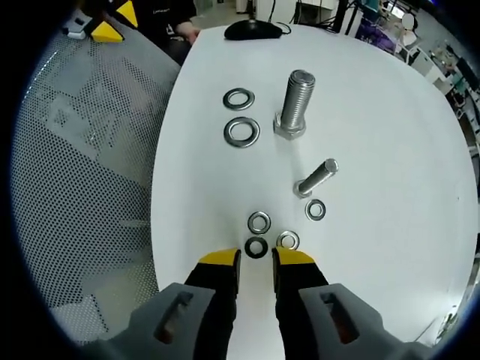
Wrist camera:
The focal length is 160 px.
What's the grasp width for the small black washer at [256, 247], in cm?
Roughly 1.9 cm.

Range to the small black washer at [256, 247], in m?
Roughly 0.123 m.

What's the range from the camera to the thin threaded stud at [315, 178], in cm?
Roughly 9.4 cm.

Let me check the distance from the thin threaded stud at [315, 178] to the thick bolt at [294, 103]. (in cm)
Roughly 5.9 cm.

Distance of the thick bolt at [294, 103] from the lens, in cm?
Roughly 10.8 cm.

